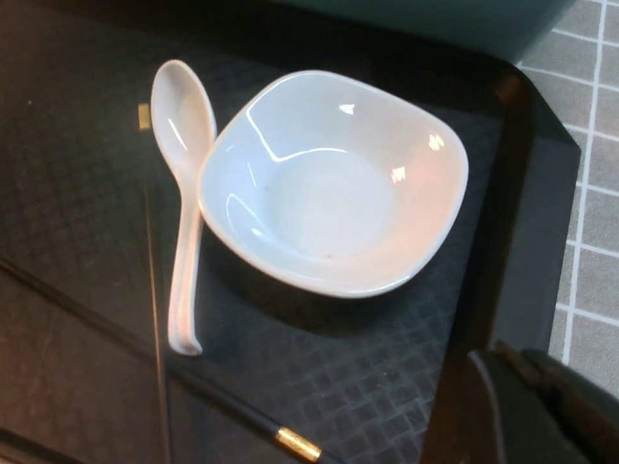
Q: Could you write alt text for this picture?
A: A glossy bowl and a spoon lie on a dark textured tray beside a grey tiled surface.
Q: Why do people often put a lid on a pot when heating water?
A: A lid traps heat and steam, so the water boils sooner.
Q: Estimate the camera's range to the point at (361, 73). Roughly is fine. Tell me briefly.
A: I'd say 430mm.
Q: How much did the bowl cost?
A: Can't tell from a photo.
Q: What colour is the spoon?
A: The spoon is white.
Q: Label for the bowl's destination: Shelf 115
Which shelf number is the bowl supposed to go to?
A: The bowl should go to shelf 115.
